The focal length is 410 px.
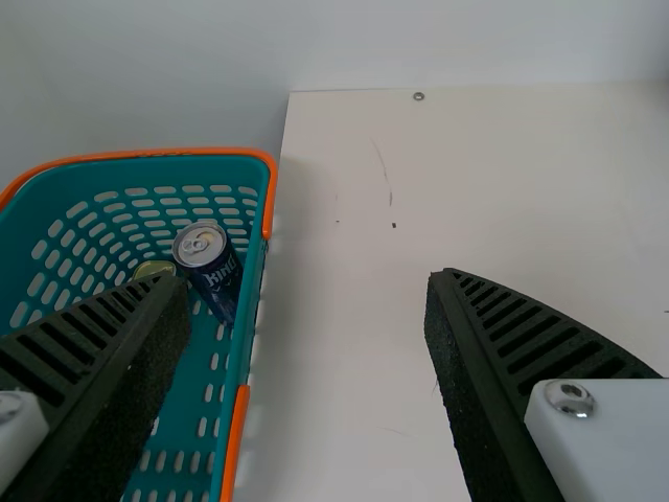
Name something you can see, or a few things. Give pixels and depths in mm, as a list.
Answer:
- dark can (214, 279): 408 mm
- basket (257, 261): 338 mm

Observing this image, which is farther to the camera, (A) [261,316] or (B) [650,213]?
(B) [650,213]

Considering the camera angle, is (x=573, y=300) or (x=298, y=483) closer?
(x=298, y=483)

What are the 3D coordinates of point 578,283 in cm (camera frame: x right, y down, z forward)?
(22.3, 3.6, 37.0)

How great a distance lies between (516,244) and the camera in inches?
15.61

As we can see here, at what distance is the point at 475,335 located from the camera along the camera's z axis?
0.091 meters

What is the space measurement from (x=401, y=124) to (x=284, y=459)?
38.3 cm

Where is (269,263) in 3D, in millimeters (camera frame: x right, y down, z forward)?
(-64, 18, 402)

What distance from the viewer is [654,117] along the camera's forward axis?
477 millimetres

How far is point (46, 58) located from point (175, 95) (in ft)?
0.518

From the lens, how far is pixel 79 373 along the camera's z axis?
7.7cm

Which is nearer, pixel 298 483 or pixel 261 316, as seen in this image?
pixel 298 483

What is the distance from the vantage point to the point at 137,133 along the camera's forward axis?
610 mm

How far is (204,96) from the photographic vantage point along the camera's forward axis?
1.822 ft

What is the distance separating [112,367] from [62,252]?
443 mm

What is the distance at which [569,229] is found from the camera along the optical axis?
40.1cm

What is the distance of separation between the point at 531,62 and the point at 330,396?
460 millimetres

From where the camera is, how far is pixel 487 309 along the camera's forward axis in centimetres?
10.0
